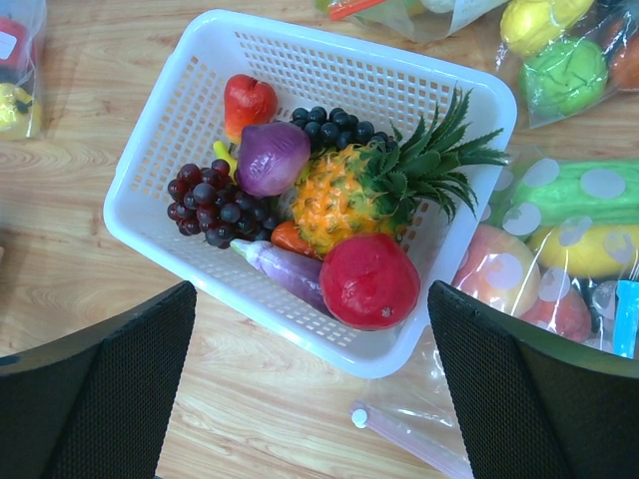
In the picture, is moving to the blue zip strip at (626, 320) from the centre a move away from or towards the right edge?
A. towards
B. away from
A
Suppose the planner flips the frame vertically. Which side, right or left, holds the blue zip strip at (626, 320)?
A. left
B. right
B
If something struck the white basket at (170, 160) on its right as seen in the photo, would the white basket at (170, 160) move toward the middle or the edge of the frame?
A. the edge
B. the middle
A
